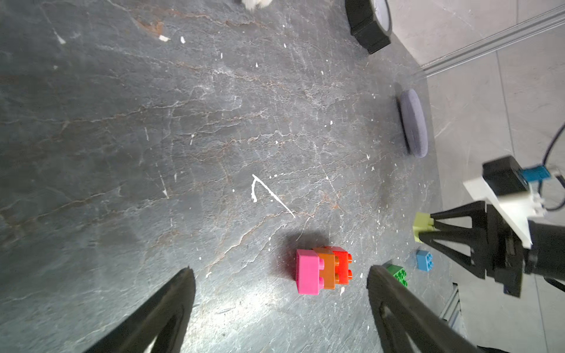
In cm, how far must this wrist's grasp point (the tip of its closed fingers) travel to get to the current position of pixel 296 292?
13.9

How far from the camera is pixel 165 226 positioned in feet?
0.461

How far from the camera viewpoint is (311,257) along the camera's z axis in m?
0.189

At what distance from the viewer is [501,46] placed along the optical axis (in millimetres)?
618

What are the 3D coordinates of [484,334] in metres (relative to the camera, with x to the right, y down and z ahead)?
(0.654, 0.501, 0.639)

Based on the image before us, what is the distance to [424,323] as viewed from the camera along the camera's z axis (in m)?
0.064

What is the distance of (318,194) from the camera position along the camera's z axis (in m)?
0.253

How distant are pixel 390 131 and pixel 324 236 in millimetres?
307

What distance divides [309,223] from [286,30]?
224 mm

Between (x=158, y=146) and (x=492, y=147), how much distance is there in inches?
36.32

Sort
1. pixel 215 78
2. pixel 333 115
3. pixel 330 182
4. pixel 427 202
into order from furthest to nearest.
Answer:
pixel 427 202 > pixel 333 115 > pixel 330 182 > pixel 215 78

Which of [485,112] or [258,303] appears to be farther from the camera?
[485,112]

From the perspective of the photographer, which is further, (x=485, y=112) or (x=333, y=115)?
(x=485, y=112)

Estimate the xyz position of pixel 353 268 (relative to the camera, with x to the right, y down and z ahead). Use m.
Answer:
(0.104, 0.135, 0.287)

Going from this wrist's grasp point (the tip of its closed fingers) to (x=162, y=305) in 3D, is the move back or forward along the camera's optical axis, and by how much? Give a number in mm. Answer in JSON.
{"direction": "back", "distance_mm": 23}

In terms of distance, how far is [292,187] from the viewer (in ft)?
0.736

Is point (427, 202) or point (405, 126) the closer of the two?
point (405, 126)

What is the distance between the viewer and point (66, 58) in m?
0.117

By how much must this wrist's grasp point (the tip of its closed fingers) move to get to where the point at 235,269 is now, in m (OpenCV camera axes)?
(-0.040, 0.030, 0.075)

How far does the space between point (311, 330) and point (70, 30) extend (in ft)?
1.025

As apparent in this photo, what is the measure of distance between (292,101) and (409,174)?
399mm

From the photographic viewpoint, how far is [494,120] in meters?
0.638

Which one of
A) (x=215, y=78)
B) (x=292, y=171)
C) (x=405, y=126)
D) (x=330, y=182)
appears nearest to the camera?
(x=215, y=78)

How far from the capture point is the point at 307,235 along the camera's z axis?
0.231m

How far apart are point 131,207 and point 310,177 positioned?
0.582ft

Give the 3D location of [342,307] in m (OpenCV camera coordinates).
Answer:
(0.081, 0.171, 0.261)

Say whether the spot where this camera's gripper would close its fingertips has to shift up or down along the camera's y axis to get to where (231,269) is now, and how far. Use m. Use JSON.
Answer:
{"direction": "down", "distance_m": 0.030}
